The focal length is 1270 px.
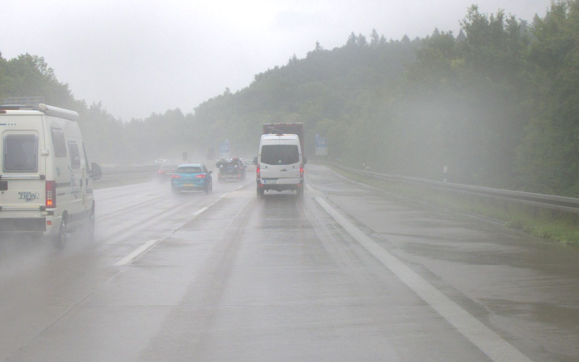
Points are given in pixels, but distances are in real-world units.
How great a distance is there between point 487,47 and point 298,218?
69.9ft

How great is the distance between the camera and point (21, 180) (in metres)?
19.9

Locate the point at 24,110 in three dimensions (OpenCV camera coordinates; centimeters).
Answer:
(-422, -112, 2023)

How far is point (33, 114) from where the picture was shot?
65.9 ft

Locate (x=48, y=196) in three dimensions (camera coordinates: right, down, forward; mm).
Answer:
(-3794, 242, 20001)

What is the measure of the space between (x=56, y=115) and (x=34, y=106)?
73cm

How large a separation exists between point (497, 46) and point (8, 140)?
2056 inches

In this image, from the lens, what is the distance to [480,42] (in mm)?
69418

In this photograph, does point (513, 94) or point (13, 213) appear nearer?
point (13, 213)

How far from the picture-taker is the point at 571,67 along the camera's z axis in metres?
42.9

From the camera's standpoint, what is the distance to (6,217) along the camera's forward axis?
1992 centimetres

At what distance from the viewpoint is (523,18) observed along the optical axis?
6859 centimetres

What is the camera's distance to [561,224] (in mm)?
27294

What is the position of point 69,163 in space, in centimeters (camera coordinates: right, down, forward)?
(-372, -30, 2153)

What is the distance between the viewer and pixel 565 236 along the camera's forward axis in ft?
79.9

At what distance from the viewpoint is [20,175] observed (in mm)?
19912

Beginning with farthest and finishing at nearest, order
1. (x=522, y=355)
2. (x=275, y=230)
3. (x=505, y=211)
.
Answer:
(x=275, y=230) > (x=505, y=211) > (x=522, y=355)

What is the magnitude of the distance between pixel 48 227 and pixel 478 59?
53.3m

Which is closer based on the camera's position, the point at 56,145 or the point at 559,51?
the point at 56,145

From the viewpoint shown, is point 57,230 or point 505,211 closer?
point 57,230

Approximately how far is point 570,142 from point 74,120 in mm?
23767

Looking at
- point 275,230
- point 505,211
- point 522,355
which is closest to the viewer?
point 522,355

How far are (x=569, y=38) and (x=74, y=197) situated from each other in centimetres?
2494
